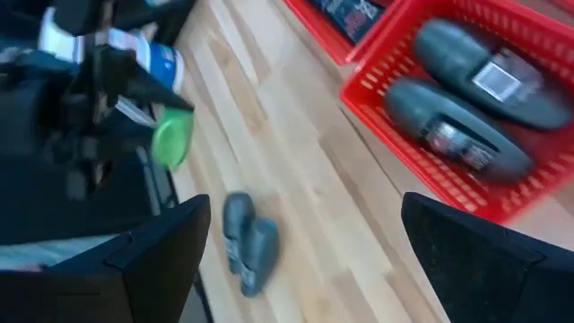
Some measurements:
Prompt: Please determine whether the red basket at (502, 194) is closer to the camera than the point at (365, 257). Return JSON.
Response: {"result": true}

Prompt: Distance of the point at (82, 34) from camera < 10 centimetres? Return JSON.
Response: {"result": false}

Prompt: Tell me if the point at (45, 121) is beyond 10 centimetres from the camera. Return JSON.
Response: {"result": true}

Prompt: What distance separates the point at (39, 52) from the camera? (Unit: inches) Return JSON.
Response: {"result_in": 9.7}

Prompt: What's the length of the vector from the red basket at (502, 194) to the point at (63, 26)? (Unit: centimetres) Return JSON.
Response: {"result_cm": 34.2}

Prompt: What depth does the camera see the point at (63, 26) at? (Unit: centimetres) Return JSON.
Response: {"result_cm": 21.2}

